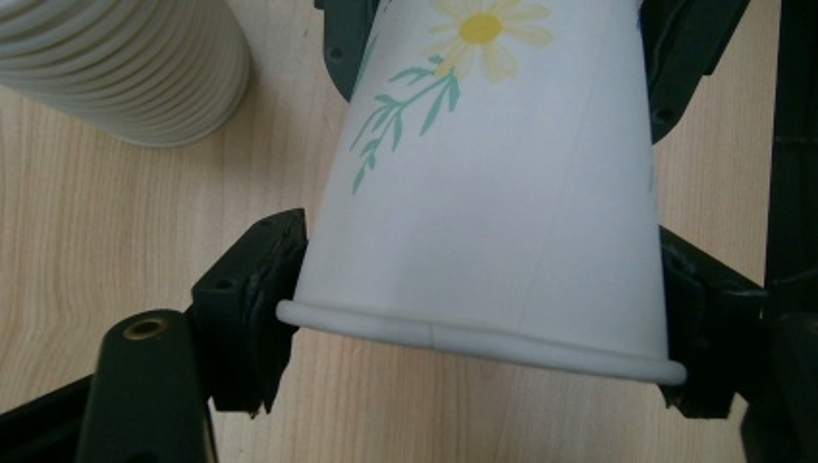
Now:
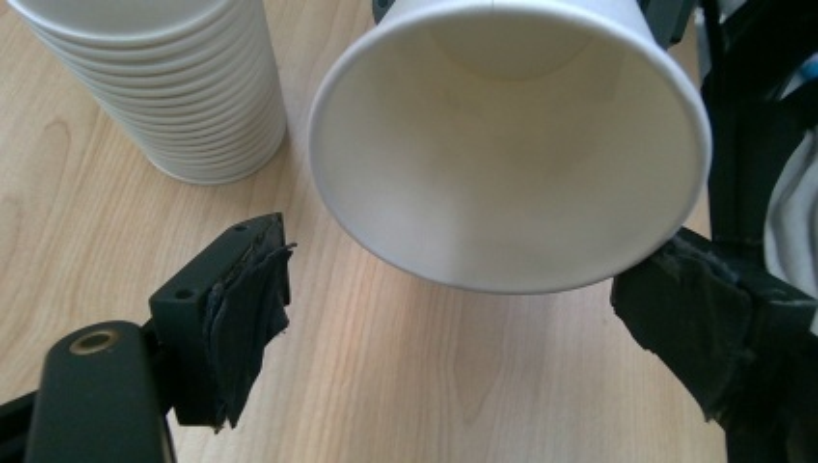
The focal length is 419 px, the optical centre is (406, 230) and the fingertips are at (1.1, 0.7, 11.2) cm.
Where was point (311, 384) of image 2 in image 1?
[321, 355]
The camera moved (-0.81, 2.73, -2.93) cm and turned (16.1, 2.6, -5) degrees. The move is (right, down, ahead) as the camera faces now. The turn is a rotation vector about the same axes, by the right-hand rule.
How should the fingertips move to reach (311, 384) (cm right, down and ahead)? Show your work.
Same point in image 1: (321, 355)
Lens distortion: small
Without the rotation = (321, 355) rotated by (-16.1, -2.6, 5) degrees = (270, 491)
Parallax in y = 491 - 384 = 107 px
Pixels from centre = 491 - 230 = 261 px
Depth = (focal length * move down - pixels from centre * move ahead) / parallax = (419 * 2.73 - 261 * (-2.93)) / 107 = (1143.87 - (-764.73)) / 107 = 1908.6 / 107 = 17.8 cm
Right of the camera = (x - centre x) * depth / focal length = (311 - 406) * 17.8 / 419 = -4.0 cm
Down from the camera = (y - centre y) * depth / focal length = (384 - 230) * 17.8 / 419 = 6.5 cm
From the fingertips = (right, down, depth) - fingertips = (-4.0, 6.5, 17.8) - (1.1, 0.7, 11.2) = (-5.1, 5.8, 6.6) cm
Would closing now pinch that exact spot? no
